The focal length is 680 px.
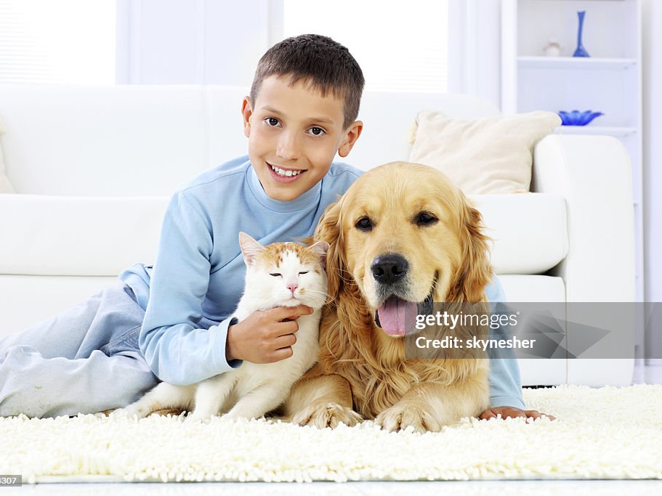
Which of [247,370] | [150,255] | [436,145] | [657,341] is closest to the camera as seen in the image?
[247,370]

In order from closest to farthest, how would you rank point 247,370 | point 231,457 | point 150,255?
point 231,457 → point 247,370 → point 150,255

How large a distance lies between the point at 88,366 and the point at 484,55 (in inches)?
163

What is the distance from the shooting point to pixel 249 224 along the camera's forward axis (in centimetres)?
149

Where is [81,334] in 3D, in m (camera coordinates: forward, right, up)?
(1.52, -0.56, -0.19)

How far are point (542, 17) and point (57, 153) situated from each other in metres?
3.54

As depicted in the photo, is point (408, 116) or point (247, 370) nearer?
point (247, 370)

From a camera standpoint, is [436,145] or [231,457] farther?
[436,145]

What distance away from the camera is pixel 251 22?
452 cm

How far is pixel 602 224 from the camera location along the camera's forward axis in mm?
2208

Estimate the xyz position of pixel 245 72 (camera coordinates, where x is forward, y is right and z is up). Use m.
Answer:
(4.50, -0.57, 1.17)

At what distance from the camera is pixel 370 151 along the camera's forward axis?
300cm

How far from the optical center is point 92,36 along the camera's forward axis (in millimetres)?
4534

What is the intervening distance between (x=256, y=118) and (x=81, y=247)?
0.93 m

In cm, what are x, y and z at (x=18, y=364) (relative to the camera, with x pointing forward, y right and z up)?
(130, -60, -22)

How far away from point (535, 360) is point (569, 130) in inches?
114

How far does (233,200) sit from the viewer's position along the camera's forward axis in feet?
4.89

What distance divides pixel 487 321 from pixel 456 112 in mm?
2037

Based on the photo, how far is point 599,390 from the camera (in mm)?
1909

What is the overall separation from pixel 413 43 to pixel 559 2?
3.52 feet

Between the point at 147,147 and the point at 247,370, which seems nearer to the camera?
the point at 247,370

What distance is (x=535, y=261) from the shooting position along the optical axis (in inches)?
85.4

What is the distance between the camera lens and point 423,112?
302cm
